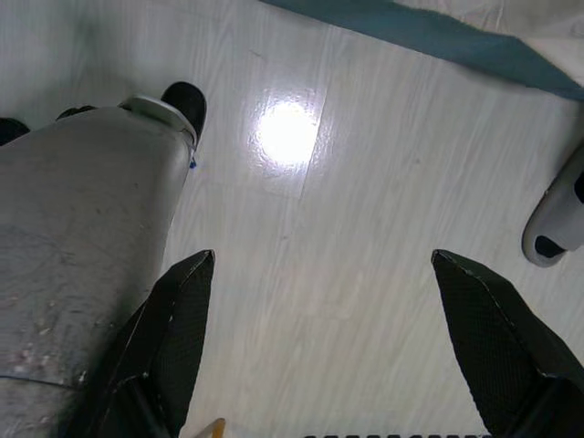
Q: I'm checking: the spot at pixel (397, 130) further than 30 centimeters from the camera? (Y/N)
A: Y.
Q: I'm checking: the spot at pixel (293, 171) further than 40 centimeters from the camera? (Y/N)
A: Y.
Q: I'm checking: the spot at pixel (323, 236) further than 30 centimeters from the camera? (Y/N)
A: Y.
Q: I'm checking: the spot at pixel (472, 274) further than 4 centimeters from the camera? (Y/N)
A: Y.
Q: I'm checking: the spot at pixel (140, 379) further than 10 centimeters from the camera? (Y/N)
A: N.
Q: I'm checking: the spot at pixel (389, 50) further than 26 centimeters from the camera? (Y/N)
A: Y.
